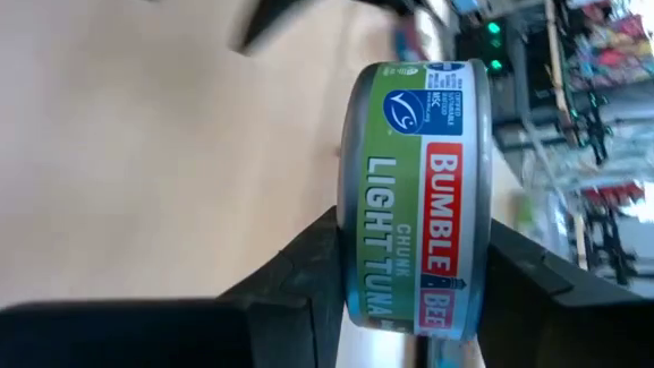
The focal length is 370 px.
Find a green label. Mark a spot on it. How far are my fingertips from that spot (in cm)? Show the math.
Where the fingertips would meet: at (393, 227), depth ≈ 10.9 cm
Green label: at (413, 188), depth ≈ 7.9 cm
Ahead = object depth − fingertip depth = 7.9 − 10.9 = -3.0 cm
Right of the fingertips ≈ 0.1 cm
Down from the fingertips ≈ -1.3 cm
Distance = √(ahead² + right² + down²) = √((-3.0)² + 0.1² + (-1.3)²) = 3.3 cm
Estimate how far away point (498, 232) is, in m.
0.08
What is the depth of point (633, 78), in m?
3.52
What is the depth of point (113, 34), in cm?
21.3
